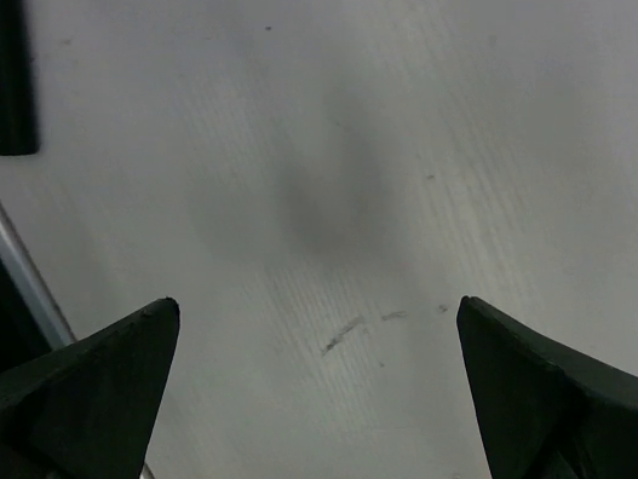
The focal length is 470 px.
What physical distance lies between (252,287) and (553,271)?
0.453 feet

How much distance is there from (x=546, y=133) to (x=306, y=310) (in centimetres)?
13.2

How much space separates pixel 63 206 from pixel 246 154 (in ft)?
0.286

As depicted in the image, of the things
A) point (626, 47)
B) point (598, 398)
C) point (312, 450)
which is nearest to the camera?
point (598, 398)

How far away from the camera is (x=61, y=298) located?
0.229 metres

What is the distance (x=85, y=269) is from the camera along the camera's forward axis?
0.738 feet

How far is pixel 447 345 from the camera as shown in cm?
21.9

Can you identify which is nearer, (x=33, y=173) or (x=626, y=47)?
(x=626, y=47)

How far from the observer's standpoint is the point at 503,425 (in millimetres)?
111

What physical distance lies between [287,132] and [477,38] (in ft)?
0.290

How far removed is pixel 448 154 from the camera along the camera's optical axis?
0.658 feet

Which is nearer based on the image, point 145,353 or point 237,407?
point 145,353

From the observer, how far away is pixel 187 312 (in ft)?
0.741

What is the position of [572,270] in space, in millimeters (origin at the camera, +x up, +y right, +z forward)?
(-14, 115, 207)

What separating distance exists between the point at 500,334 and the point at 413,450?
0.145 metres

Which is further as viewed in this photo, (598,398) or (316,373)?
(316,373)

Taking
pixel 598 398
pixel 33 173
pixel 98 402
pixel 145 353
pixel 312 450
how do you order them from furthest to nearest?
pixel 312 450, pixel 33 173, pixel 145 353, pixel 98 402, pixel 598 398

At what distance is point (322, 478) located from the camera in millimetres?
240

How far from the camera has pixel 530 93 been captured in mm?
192

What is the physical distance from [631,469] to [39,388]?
96 mm

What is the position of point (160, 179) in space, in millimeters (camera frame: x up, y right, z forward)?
(27, -70, 213)

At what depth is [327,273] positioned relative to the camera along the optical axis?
0.711 ft

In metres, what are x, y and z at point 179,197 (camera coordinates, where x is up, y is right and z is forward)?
(0.019, -0.062, 0.214)
